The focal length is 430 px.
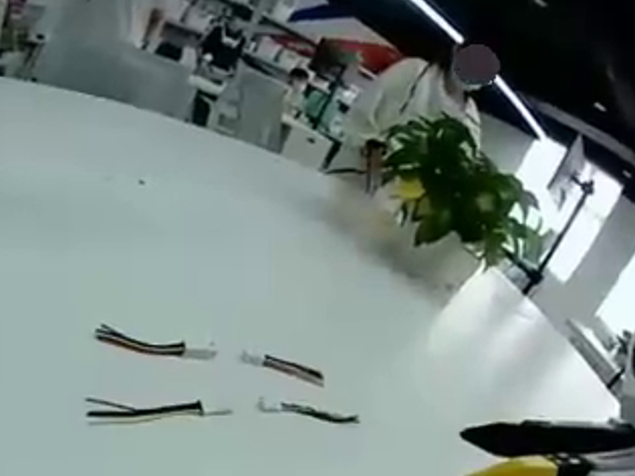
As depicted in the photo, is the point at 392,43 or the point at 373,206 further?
the point at 392,43

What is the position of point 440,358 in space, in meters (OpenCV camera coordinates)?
(0.176, 0.158, 0.562)

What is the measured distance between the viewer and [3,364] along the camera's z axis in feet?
0.635

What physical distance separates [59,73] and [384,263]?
1.033 metres

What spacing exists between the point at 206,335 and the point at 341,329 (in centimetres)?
18.6

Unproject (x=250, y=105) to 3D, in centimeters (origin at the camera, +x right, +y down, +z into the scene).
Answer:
(-39.2, -85.6, 263.1)

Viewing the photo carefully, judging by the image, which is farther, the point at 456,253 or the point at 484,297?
the point at 484,297

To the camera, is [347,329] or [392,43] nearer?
[347,329]

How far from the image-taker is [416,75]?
1.656 metres

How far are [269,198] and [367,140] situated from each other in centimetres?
94.1

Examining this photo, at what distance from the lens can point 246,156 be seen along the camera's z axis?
3.483 ft

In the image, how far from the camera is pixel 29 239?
0.313 metres

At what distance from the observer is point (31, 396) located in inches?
7.41

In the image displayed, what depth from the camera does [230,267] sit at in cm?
46.7

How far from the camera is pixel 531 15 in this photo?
12.423ft

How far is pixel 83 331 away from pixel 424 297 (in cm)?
63.2

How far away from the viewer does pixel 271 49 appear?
230.94 inches
